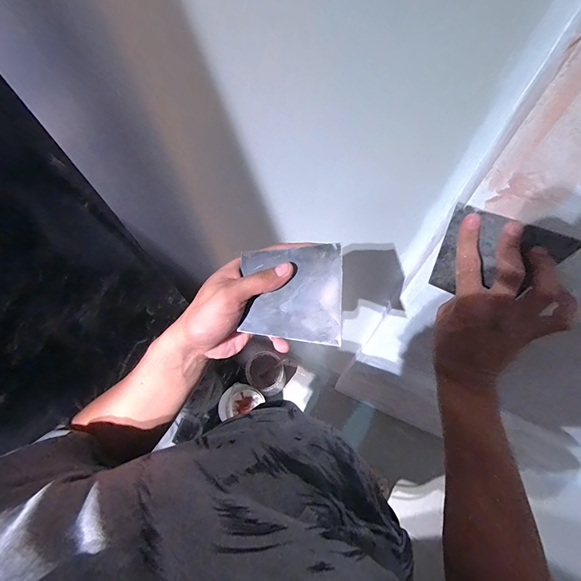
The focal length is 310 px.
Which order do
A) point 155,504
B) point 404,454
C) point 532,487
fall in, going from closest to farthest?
1. point 155,504
2. point 532,487
3. point 404,454

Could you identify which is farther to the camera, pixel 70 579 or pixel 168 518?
pixel 168 518

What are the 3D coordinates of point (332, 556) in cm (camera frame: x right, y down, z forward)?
(3.1, 19.8, 23.0)

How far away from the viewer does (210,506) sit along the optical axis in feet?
0.84

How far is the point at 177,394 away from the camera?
340 mm

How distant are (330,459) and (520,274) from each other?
279mm

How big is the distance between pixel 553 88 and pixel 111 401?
46.9 cm

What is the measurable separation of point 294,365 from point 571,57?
4.608 feet

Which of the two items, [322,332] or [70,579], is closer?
[70,579]

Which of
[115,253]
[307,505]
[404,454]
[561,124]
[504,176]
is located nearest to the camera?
[561,124]

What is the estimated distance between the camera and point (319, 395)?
1.45 meters

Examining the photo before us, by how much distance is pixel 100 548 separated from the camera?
0.19 m

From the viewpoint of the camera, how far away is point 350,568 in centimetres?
22.7

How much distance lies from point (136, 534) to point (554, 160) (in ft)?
1.31

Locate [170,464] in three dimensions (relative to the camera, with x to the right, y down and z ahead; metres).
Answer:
(-0.113, 0.164, 0.291)

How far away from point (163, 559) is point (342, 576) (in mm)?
122

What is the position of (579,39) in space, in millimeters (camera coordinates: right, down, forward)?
(162, -141, 174)

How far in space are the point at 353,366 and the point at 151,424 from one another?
44.65 inches

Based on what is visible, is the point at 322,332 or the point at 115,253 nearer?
the point at 322,332

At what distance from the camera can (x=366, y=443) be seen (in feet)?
4.44

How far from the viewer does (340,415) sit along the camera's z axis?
141.6 centimetres

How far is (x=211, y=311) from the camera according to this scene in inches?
10.97

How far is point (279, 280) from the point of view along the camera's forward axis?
0.950 ft
